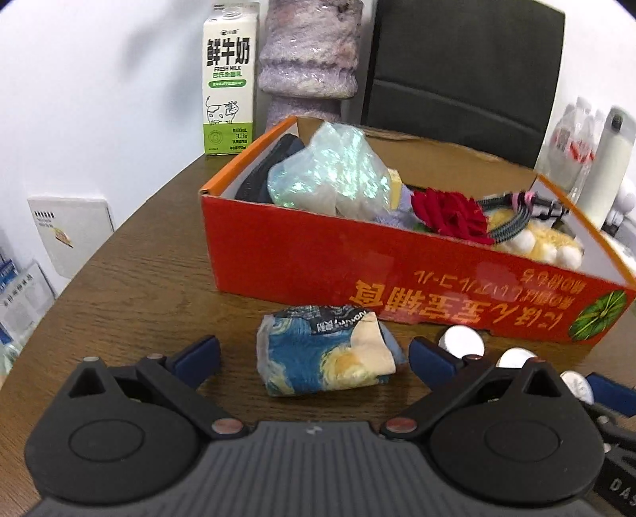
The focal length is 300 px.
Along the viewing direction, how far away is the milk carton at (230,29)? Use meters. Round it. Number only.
0.28
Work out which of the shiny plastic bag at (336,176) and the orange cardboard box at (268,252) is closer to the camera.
shiny plastic bag
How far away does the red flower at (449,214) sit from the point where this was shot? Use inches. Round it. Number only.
6
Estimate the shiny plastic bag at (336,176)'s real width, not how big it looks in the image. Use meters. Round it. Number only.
0.06
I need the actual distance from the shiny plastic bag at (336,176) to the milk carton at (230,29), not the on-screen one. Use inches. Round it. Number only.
13
